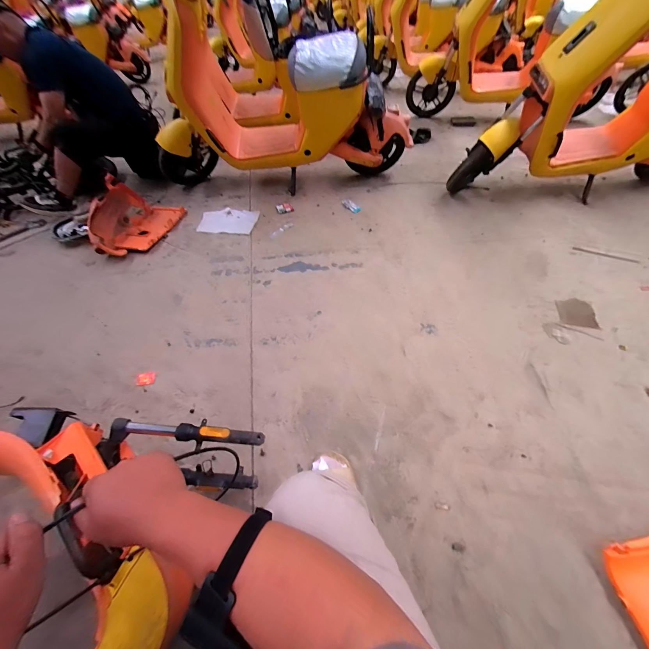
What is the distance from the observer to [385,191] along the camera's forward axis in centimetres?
187.9

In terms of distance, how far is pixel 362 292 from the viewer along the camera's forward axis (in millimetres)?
1279

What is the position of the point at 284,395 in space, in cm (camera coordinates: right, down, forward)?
(-13.8, 24.7, 99.3)

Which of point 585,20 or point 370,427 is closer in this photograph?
point 370,427

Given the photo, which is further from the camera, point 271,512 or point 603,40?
point 603,40

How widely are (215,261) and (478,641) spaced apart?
5.075 ft

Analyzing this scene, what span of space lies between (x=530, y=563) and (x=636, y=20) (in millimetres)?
1895

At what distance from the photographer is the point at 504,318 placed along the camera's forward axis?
46.31 inches

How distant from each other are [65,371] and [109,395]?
19.0 cm

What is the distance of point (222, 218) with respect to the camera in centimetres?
163.1

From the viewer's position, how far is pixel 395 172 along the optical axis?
6.588 feet

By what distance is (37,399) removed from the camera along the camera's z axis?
37.49 inches

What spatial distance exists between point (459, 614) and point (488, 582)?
10.4 cm

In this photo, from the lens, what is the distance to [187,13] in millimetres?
1231

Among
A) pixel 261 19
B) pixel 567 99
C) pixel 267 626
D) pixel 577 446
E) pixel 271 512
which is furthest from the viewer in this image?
pixel 261 19

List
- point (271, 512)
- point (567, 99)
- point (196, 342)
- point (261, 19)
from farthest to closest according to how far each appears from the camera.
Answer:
point (261, 19)
point (567, 99)
point (196, 342)
point (271, 512)

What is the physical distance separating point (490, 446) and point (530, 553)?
0.261 meters

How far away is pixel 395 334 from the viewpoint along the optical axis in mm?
1148

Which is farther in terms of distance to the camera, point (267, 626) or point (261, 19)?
point (261, 19)

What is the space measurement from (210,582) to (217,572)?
1.0 cm

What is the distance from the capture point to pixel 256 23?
174.2 cm

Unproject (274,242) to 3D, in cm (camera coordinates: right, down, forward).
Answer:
(-26.2, -42.7, 149.4)

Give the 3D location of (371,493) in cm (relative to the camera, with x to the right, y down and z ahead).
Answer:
(13.3, 48.4, 81.8)
